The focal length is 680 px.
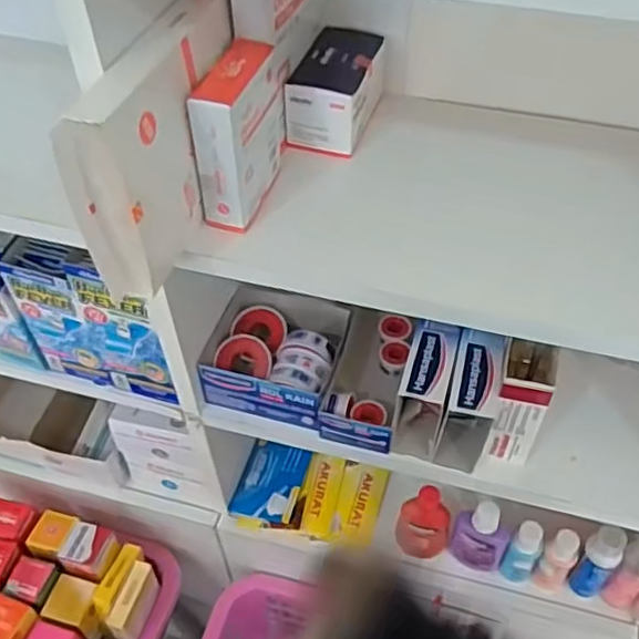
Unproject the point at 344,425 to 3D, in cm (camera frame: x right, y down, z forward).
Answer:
(2.3, 9.6, 61.6)

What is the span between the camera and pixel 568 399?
26.10 inches

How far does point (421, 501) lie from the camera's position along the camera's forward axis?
701 mm

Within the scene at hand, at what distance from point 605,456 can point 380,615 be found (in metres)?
0.36

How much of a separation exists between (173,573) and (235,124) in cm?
64.7

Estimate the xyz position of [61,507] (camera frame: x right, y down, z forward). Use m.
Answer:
(-0.336, 0.245, 0.902)

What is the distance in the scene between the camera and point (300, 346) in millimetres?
648

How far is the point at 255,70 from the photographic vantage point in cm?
46.0

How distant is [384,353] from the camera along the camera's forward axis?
69.3 cm

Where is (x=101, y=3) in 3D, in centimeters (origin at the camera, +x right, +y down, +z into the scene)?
(-12.2, -17.7, 39.0)

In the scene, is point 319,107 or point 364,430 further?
point 364,430

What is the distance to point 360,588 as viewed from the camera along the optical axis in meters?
0.34

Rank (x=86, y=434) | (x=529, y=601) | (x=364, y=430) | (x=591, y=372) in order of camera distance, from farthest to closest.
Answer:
1. (x=86, y=434)
2. (x=529, y=601)
3. (x=591, y=372)
4. (x=364, y=430)

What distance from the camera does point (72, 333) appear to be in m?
0.64

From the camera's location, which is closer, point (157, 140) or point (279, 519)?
point (157, 140)

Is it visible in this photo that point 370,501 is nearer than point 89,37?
No

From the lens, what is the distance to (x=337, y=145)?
0.56m

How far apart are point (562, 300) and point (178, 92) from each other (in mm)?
360

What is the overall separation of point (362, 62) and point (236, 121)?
16.6 centimetres

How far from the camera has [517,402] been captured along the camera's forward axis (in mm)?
554

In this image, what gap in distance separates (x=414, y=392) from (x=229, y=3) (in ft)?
1.06

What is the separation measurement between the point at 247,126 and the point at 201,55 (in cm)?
5.7

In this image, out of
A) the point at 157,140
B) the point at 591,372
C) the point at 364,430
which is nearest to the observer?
the point at 157,140
